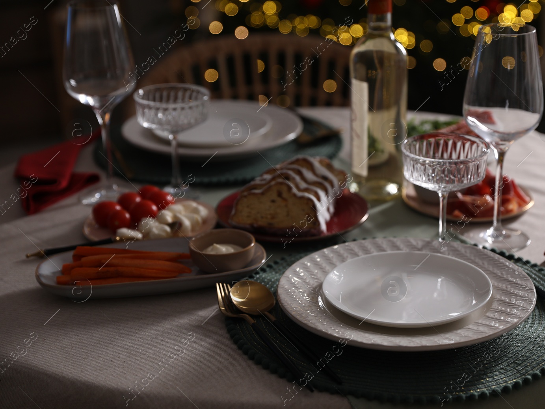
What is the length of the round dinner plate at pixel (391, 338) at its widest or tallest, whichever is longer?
261 mm
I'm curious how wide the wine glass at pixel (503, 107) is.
93 mm
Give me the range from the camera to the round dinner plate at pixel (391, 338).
839 mm
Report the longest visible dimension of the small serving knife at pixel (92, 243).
190 mm
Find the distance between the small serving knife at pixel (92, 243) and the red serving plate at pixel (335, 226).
305 mm
